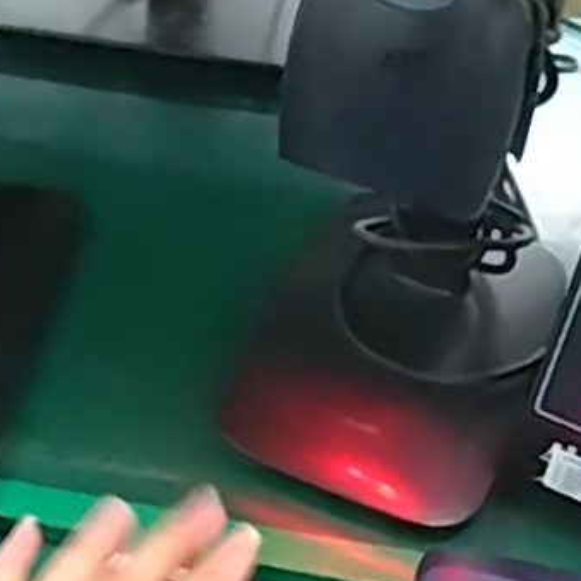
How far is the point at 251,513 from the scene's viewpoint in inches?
17.29

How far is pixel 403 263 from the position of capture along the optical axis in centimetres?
50.0

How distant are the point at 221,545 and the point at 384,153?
0.13m

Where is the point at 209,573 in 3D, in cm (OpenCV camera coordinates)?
(-2.4, 8.5, 33.4)

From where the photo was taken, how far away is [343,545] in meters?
0.44

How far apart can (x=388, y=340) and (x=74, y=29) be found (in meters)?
0.35

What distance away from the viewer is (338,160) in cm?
31.7

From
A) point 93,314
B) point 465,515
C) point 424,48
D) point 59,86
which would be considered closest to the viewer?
point 424,48

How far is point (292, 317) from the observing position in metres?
0.49

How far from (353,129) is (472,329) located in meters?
0.20

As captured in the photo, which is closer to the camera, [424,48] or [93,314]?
[424,48]

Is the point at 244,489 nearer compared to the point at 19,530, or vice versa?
the point at 19,530

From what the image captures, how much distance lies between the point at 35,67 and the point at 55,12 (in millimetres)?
46

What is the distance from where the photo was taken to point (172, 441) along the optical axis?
18.18 inches

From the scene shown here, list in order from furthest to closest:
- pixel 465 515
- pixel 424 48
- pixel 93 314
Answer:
pixel 93 314 → pixel 465 515 → pixel 424 48

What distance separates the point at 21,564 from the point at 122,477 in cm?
10.1

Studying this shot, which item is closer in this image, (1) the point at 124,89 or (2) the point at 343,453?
(2) the point at 343,453

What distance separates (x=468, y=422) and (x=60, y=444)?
16.9 centimetres

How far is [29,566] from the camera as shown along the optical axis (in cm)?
35.2

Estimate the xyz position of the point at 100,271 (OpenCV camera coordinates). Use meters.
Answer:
(-0.091, -0.009, 0.521)

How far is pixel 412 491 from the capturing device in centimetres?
44.5

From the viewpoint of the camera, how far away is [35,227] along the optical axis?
540 millimetres

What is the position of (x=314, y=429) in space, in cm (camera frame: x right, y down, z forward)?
(1.0, 5.8, 45.6)
